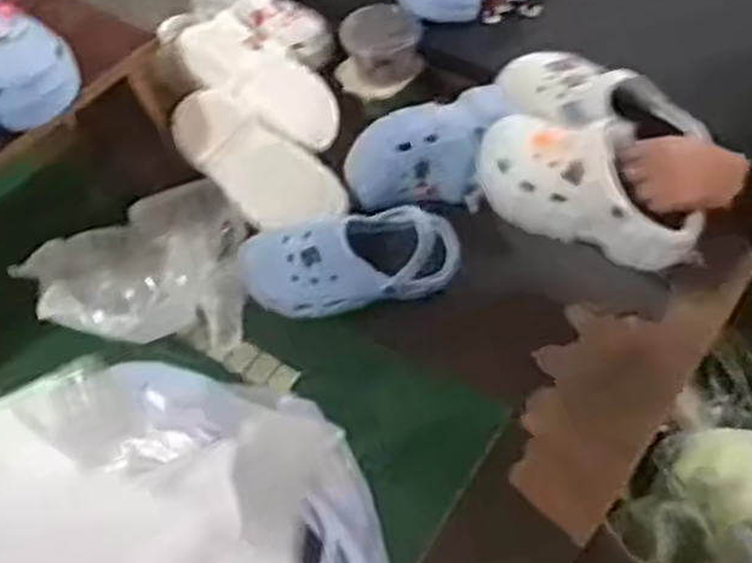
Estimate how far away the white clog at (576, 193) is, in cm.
93.1
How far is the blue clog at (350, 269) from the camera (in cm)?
101.1
